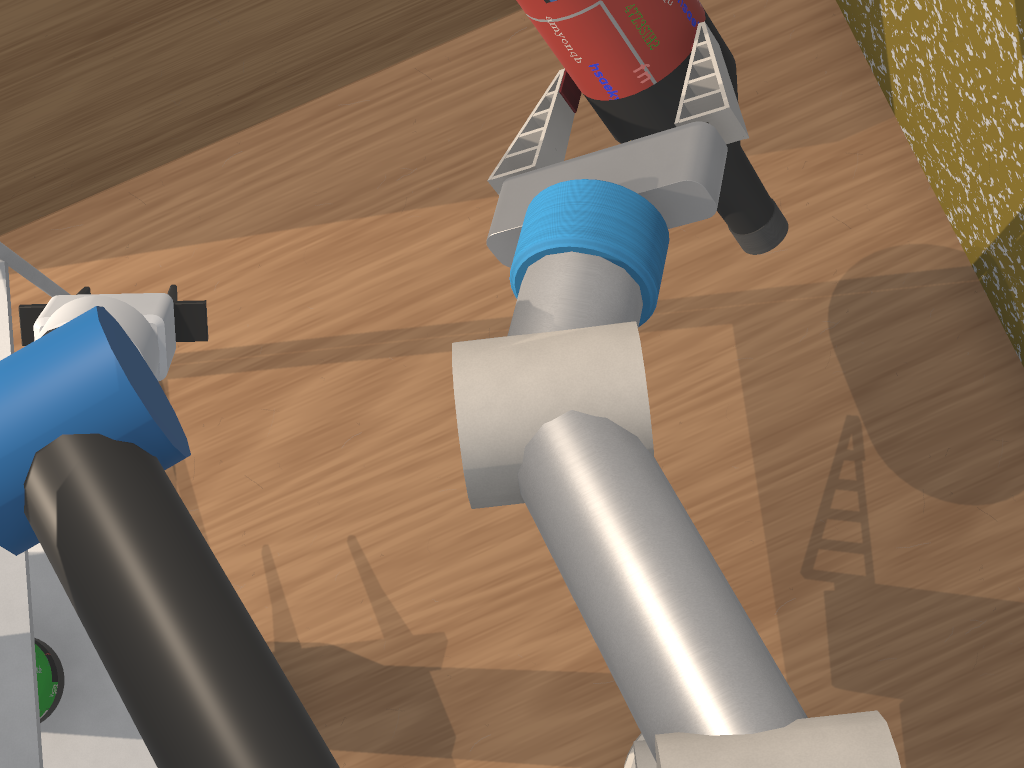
checking depth order, the point at (699, 5) or the point at (51, 763) nearer the camera? the point at (699, 5)
checking depth order, the point at (623, 353) or the point at (540, 28) nearer the camera? the point at (623, 353)
checking depth order, the bottle at (647, 87) or the point at (149, 2) nearer the camera? the bottle at (647, 87)
checking depth order, the point at (922, 511) or the point at (620, 297) nearer the camera? the point at (620, 297)
How much distance lies between the bottle at (647, 87) and the point at (623, 353), point to point? Measure in millimeters. about 198 millimetres
